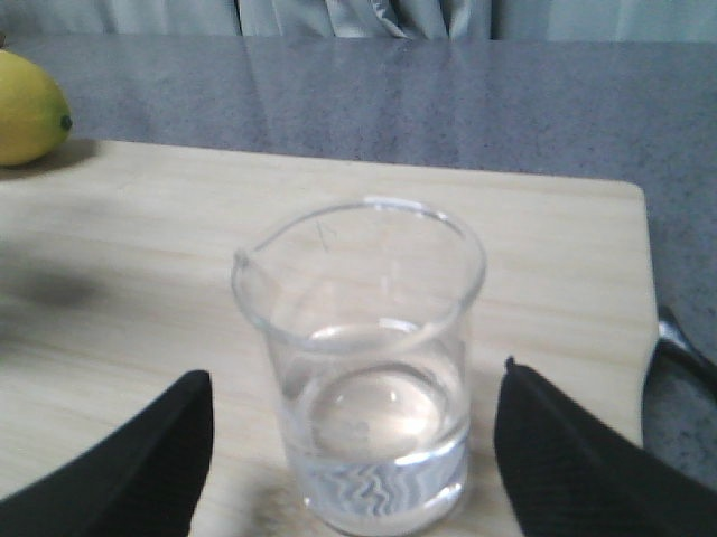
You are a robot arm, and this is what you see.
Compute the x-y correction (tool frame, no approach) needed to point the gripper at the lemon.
Approximately 17.1 cm to the left and 3.5 cm up.
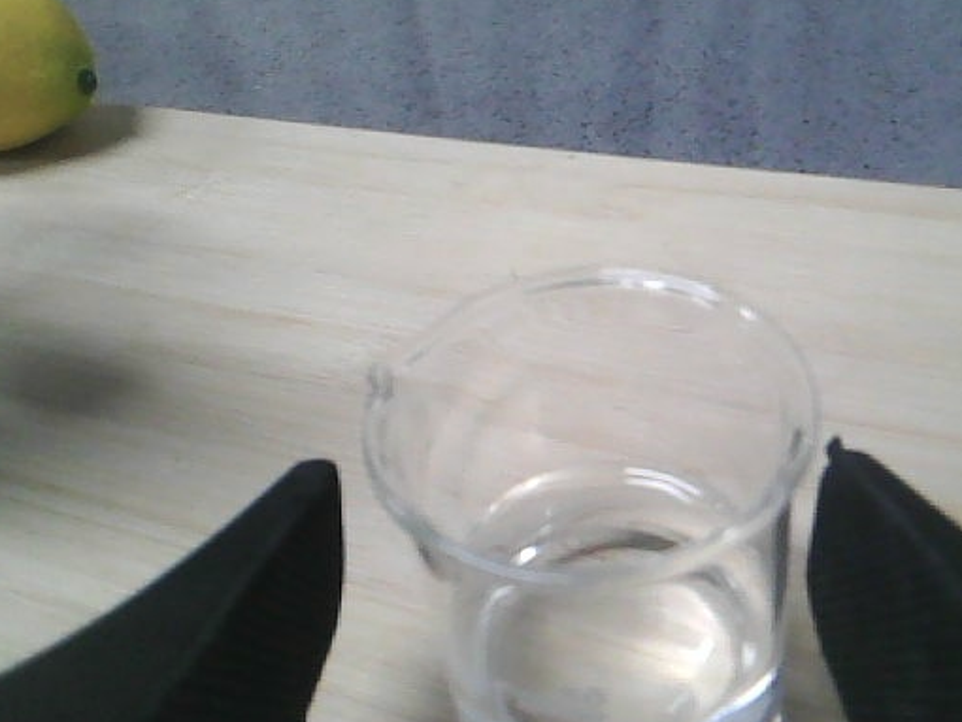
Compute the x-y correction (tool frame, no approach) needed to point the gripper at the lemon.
Approximately 16.8 cm to the left and 3.2 cm up.
